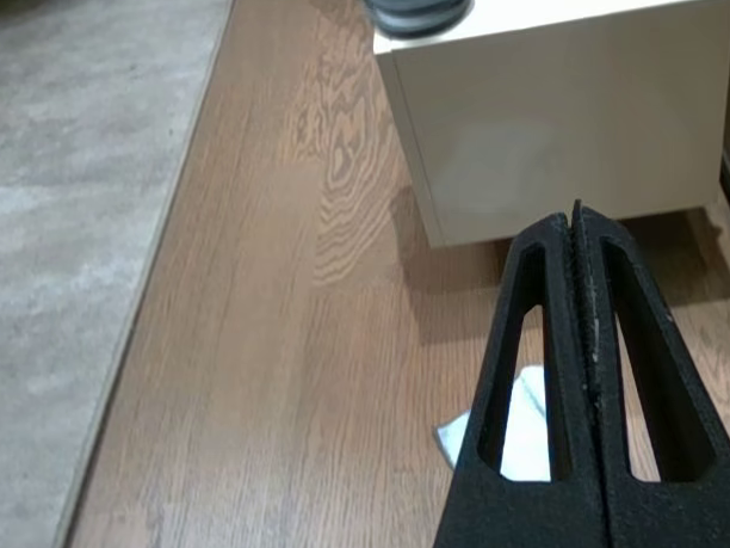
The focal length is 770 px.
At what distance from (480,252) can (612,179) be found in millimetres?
264

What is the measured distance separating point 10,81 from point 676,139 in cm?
146.9

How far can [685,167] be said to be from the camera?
2.909 ft

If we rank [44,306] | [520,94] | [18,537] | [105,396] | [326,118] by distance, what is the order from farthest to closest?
[326,118] → [44,306] → [105,396] → [18,537] → [520,94]

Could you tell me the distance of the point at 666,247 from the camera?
1.032 meters

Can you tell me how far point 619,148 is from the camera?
87.2 centimetres

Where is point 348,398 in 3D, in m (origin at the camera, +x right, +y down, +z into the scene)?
(-0.019, 0.157, 1.004)

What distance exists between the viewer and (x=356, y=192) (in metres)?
1.273

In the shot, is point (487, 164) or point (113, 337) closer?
point (487, 164)

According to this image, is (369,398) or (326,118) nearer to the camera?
(369,398)

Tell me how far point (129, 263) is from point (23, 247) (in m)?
0.211

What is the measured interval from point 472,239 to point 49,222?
2.588 ft

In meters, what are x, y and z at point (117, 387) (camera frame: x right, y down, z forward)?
(-0.332, 0.153, 1.123)

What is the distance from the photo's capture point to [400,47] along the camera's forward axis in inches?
31.08

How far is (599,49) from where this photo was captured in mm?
781

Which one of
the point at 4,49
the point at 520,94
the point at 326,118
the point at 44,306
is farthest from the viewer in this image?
the point at 4,49

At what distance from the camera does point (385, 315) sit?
3.545 feet

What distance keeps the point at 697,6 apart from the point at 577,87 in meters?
0.149

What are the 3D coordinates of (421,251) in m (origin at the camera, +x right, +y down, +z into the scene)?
(0.084, -0.036, 1.146)

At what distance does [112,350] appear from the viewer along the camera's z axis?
45.85 inches

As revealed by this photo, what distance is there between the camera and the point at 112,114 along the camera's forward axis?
160.4 centimetres

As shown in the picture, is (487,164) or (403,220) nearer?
(487,164)

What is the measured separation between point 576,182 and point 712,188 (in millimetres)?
181
